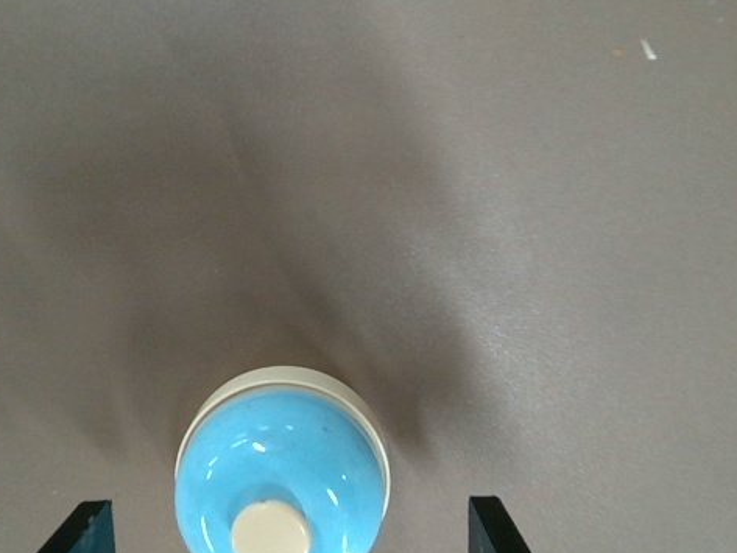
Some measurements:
Camera-to-spot at pixel <47, 507> range, in inches? Round it. Reply in plain English. Answer: 7 inches, roughly.
How far away does the spot at pixel <642, 123> sit from the point where this was shot, in inches? Round it. Reply in plain English. Answer: The depth is 7 inches.
Where along the depth axis is the spot at pixel <17, 42>, counting from the camera, in inches? Round it. Reply in plain English. Answer: 6 inches.
